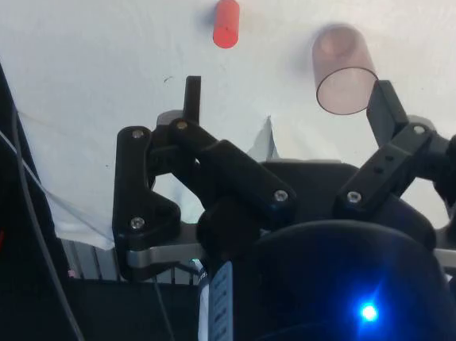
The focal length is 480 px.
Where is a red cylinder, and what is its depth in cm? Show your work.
Pixel: (226, 24)
Endpoints: (214, 23), (238, 24)
Apparent size = sqrt((238 - 214)**2 + (24 - 23)**2) = 24 px
Actual size ~ 2.7 cm
Distance = focal length * actual size / apparent size = 480 * 2.7 / 24 = 54.0 cm
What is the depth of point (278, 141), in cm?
71.1
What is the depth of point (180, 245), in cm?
14.5
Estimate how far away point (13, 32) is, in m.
0.61
